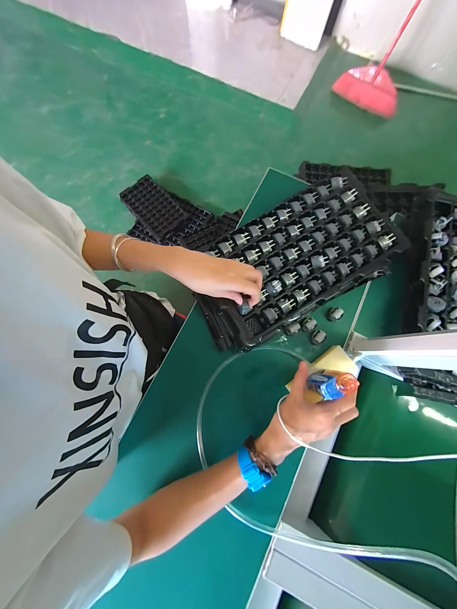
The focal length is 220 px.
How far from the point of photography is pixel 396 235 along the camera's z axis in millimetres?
405

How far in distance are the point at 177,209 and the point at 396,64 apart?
187.6 cm

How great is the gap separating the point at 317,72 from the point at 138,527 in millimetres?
2346

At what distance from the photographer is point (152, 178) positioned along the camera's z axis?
1361 mm

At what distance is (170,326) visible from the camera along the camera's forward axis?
1.754 feet

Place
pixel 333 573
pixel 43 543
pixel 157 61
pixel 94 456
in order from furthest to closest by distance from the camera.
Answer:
pixel 157 61 > pixel 333 573 > pixel 94 456 > pixel 43 543

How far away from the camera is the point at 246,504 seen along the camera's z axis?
368 mm

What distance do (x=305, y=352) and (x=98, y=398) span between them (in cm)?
34.0

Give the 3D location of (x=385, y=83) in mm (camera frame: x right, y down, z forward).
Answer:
(1057, -1489, 1489)

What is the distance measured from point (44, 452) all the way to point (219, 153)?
1.687 m

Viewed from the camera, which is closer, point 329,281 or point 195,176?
point 329,281

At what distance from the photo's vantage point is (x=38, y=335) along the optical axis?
192 millimetres

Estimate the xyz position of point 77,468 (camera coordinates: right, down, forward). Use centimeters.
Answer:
(-16.2, 17.6, 23.7)

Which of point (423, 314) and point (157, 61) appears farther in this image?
point (157, 61)

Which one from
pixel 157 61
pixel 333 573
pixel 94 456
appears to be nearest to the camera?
pixel 94 456

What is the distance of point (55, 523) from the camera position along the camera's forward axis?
20.4 centimetres

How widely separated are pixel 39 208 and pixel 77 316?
0.134 metres

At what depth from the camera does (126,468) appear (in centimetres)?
36.5

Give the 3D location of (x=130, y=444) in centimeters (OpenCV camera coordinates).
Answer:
(-17.1, 24.5, 38.5)

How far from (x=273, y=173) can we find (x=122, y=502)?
4.029 ft

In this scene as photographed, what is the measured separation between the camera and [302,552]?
349mm

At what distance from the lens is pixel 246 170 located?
4.577 ft

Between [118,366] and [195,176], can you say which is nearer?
[118,366]
